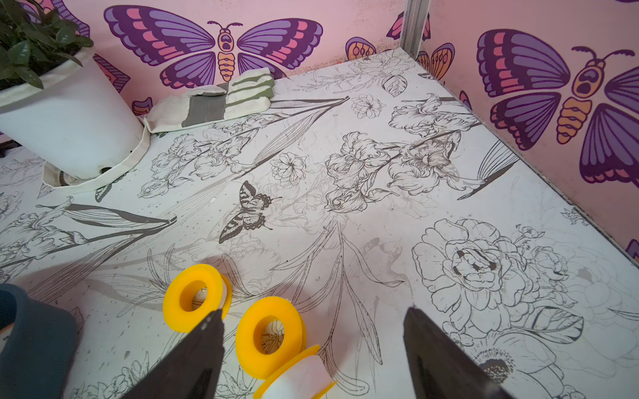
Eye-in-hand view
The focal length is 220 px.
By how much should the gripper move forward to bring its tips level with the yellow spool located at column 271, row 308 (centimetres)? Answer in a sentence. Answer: The gripper's remaining advance to be level with the yellow spool located at column 271, row 308 is 7.7 cm.
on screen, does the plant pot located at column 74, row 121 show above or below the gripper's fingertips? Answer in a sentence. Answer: The plant pot located at column 74, row 121 appears above the gripper's fingertips in the picture.
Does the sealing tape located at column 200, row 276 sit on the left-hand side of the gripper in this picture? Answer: yes
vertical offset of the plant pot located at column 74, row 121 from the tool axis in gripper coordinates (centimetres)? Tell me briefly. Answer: It's 3.7 cm up in the gripper's frame.
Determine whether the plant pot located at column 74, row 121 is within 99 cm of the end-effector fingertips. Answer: yes
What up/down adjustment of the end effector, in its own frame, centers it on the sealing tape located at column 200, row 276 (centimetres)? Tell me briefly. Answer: Move 8.3 cm down.
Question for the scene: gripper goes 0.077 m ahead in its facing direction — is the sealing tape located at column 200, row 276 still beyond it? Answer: yes
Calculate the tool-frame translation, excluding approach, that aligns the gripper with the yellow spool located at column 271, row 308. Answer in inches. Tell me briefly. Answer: Go 1.6 in to the left and 3.5 in down.
